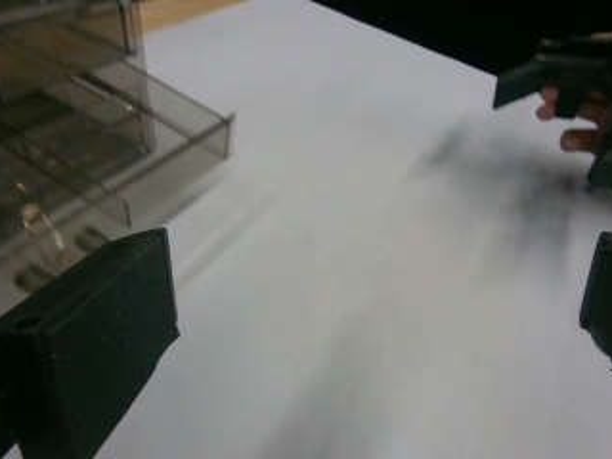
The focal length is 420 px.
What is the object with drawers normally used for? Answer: Storing small items
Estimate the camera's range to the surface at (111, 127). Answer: 0.255 meters
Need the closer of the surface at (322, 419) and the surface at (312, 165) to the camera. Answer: the surface at (322, 419)
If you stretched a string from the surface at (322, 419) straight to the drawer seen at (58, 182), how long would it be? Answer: 0.187 meters
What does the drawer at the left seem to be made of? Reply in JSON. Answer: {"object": "drawer", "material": "clear plastic"}
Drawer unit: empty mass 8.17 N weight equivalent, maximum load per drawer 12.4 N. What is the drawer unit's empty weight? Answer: The drawer unit's empty weight is 8.17 N.
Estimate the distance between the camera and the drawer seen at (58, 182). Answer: 0.235 meters
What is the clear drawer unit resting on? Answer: The clear drawer unit is on a white surface.
